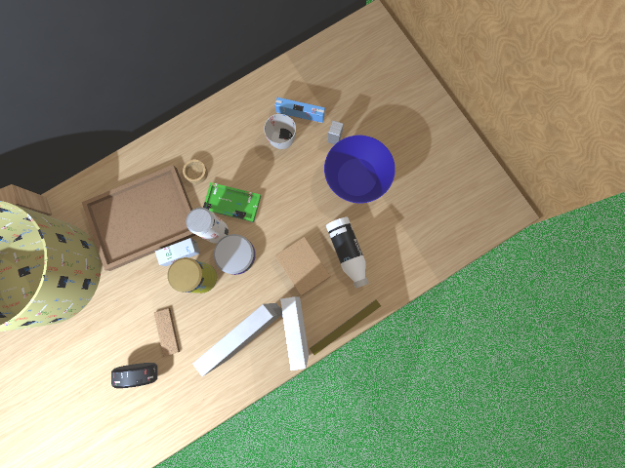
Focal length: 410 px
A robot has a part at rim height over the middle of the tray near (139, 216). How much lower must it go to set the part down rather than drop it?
15 millimetres
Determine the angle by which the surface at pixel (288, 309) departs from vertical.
90 deg
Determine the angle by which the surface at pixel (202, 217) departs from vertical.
90 deg
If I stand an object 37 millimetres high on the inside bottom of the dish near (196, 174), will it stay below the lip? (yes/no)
No
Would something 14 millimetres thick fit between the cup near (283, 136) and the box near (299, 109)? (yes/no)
Yes
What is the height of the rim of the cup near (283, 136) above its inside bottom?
56 millimetres
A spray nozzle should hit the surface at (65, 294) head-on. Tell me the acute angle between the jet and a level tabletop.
1 deg
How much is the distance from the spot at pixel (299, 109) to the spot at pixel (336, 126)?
97 millimetres
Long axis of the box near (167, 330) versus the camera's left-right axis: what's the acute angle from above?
74 deg
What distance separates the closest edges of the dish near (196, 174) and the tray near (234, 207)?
18 millimetres
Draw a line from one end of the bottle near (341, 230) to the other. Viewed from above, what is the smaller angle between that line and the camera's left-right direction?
69 deg
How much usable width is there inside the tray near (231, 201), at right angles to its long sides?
52 millimetres
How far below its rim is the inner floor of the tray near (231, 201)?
10 millimetres
